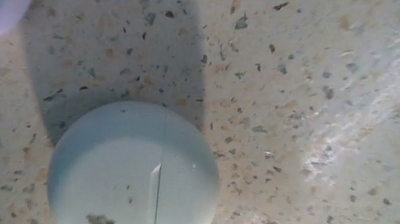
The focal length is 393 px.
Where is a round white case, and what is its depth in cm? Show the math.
Pixel: (131, 184)
Edge pixels: (48, 184), (219, 184)
Apparent size = 219 - 48 = 171 px
Physical size: about 4.7 cm
Distance = focal length * physical size / apparent size = 393 * 4.7 / 171 = 10.8 cm
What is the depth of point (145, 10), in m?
0.114
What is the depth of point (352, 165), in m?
0.124
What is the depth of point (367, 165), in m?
0.124
